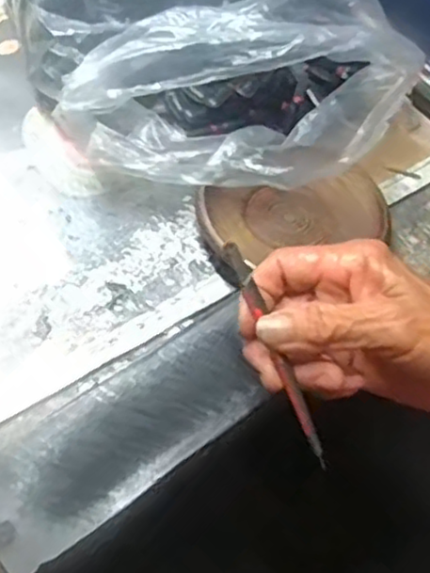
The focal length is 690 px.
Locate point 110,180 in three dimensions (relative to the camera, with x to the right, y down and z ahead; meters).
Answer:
(-0.070, -0.071, 0.448)

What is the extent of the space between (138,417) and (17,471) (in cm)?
6.7

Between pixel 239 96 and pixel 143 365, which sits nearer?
pixel 143 365

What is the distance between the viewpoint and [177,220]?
1.424ft

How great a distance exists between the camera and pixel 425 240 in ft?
1.464

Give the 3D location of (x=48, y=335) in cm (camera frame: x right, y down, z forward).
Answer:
(-9.7, 2.8, 39.2)

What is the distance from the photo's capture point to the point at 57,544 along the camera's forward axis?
331mm

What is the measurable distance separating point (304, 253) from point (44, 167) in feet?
0.672

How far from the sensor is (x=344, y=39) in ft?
1.242

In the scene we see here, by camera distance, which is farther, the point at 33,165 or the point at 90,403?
the point at 33,165

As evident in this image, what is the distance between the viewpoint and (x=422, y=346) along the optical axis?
0.302 m

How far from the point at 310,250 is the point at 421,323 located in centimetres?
6.1

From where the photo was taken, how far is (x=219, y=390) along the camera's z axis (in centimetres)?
37.4

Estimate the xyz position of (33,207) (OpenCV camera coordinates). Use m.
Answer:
(-0.117, -0.051, 0.431)

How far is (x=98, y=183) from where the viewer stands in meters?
0.447

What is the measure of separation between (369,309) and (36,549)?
19.2cm

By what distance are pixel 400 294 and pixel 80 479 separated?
0.584 ft

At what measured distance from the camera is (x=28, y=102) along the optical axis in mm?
468

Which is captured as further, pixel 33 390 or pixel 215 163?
pixel 215 163

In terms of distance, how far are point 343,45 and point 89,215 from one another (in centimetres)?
18.4

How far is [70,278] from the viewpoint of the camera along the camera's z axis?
1.341ft
